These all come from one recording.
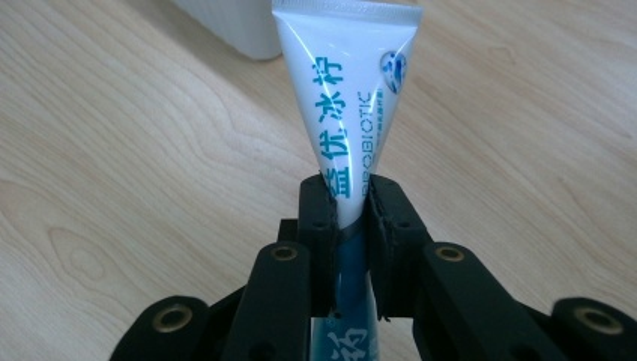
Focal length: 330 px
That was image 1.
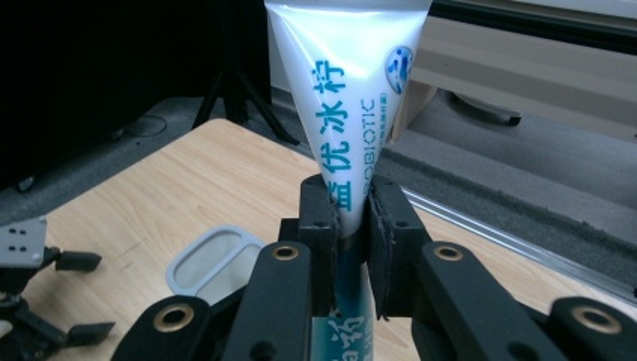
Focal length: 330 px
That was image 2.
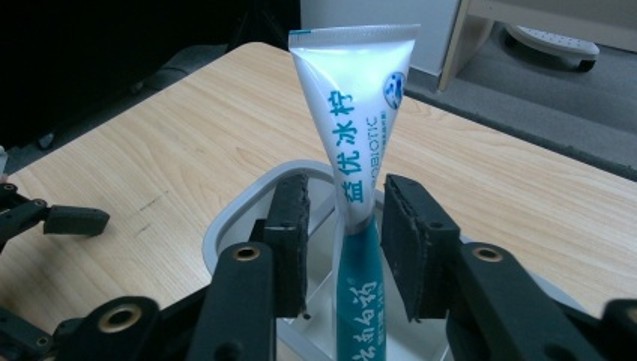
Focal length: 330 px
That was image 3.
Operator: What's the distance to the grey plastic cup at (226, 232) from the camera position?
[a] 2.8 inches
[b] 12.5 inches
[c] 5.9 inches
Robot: c
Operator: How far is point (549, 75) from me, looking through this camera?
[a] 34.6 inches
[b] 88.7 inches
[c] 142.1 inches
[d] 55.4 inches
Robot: d
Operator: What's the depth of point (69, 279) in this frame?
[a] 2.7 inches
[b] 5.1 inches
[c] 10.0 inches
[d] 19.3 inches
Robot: c
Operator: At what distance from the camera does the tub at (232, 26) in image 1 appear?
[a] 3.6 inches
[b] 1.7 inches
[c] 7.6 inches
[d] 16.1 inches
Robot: c
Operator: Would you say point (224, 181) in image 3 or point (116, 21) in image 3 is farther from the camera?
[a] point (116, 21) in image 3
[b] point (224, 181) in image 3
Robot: a
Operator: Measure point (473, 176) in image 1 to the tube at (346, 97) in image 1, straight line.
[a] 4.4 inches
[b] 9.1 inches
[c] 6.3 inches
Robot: c
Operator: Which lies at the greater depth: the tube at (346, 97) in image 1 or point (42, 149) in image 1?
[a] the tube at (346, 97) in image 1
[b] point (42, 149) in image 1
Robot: b
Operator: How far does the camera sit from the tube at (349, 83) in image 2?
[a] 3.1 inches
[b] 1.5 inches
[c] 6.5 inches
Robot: a
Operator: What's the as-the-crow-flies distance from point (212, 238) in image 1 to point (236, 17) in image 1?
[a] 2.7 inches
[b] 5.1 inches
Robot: b
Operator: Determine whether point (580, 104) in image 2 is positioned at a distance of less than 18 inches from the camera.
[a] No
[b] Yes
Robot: a
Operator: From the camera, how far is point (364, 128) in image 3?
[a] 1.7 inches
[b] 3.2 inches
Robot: b
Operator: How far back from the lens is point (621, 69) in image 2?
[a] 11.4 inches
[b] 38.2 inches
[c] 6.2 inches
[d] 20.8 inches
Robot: b
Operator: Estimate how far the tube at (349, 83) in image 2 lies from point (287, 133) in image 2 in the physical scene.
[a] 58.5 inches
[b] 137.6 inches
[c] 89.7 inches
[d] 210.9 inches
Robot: a
